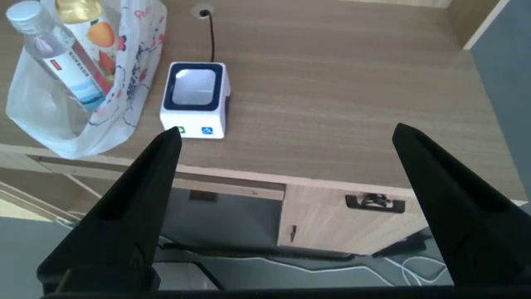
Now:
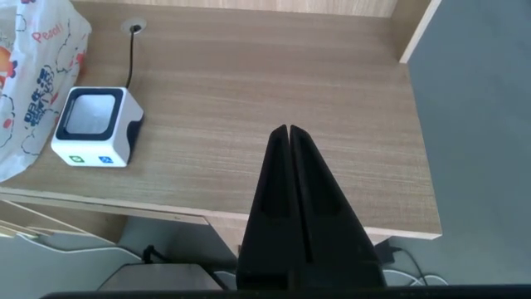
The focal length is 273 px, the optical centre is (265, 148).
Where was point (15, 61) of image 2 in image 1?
[124, 36]
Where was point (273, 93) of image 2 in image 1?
[349, 74]
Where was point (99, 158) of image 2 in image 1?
[202, 128]
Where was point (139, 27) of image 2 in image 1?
[208, 12]
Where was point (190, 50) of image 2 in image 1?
[264, 34]
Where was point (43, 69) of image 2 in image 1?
[140, 45]
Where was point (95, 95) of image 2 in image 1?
[195, 69]
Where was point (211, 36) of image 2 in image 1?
[282, 22]
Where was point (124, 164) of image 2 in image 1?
[222, 136]
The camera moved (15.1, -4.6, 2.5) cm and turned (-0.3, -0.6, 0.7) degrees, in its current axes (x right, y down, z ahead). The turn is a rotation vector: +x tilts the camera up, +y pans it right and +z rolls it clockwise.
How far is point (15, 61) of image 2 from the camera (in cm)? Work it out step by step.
Match in image 1: (124, 36)
Lens distortion: small
With the camera's turn undone = (124, 36) rotated by (0.3, 0.6, -0.7) degrees = (126, 37)
Parallax in x = 126 − 15 = 111 px
Pixels from centre = 126 − 265 = -139 px
Depth = (focal length × move right − pixels from centre × move ahead) ÷ parallax = (273 × 15.1 − (-139) × 2.5) ÷ 111 = (4122.3 − (-347.5)) ÷ 111 = 4469.8 ÷ 111 = 40.3 cm
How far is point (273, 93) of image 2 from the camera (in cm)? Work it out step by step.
Match in image 1: (349, 74)
Lens distortion: small
With the camera's turn undone = (349, 74) rotated by (0.3, 0.6, -0.7) degrees = (351, 71)
Parallax in x = 351 − 273 = 78 px
Pixels from centre = 351 − 265 = 86 px
Depth = (focal length × move right − pixels from centre × move ahead) ÷ parallax = (273 × 15.1 − 86 × 2.5) ÷ 78 = (4122.3 − 215) ÷ 78 = 3907.3 ÷ 78 = 50.1 cm
